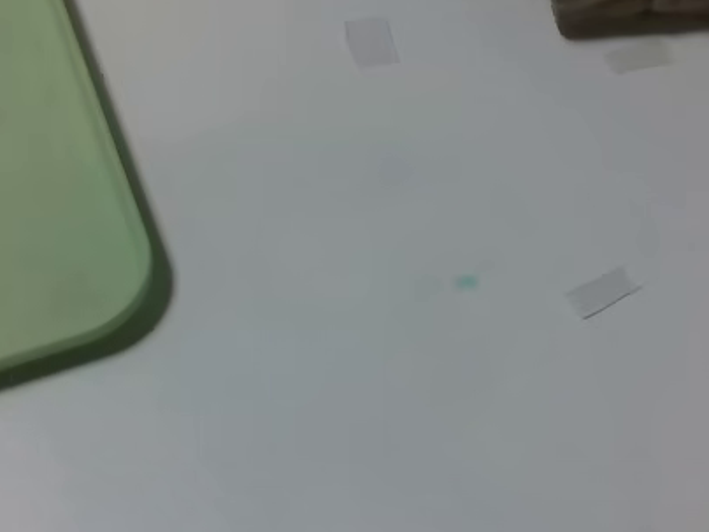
distance from camera to the spot at pixel 262,4 ... 19 in
the spot at pixel 123,237 distance from lens ... 16 in
est. distance the spot at pixel 262,4 to the spot at pixel 95,487 ... 9 in
